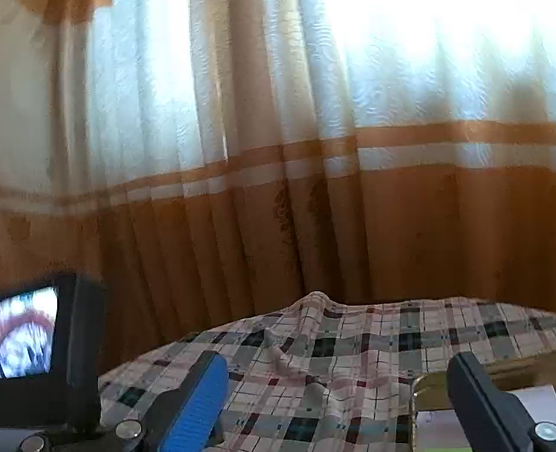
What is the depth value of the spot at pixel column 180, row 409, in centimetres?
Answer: 8.1 centimetres
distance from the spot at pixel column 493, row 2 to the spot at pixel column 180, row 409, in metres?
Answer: 0.575 metres
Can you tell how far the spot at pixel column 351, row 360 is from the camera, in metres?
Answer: 0.294 metres
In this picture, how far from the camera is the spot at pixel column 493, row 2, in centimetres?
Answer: 37.8 centimetres
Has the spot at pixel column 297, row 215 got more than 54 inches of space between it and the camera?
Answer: No
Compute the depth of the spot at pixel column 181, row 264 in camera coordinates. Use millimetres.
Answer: 963 millimetres
